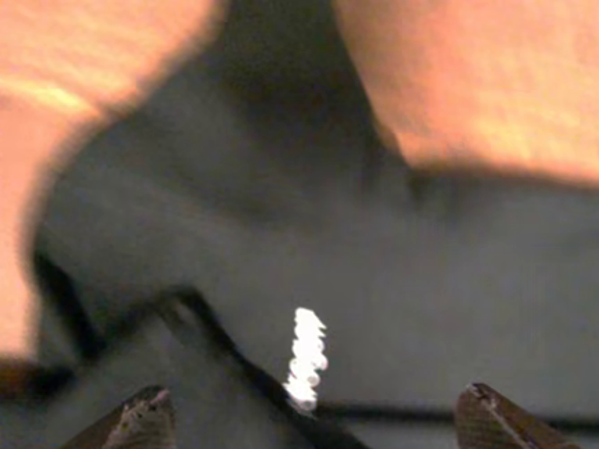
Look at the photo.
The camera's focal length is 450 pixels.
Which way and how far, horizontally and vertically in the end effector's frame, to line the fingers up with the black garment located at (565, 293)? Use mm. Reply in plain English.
The in-plane displacement from the gripper axis to the black garment located at (565, 293) amounts to 127 mm right and 48 mm down.
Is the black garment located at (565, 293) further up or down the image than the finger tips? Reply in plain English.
The black garment located at (565, 293) is further up in the image.
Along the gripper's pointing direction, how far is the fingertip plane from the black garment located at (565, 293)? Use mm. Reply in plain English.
Along the tool axis, the black garment located at (565, 293) sits beyond the tool tip by 125 mm.
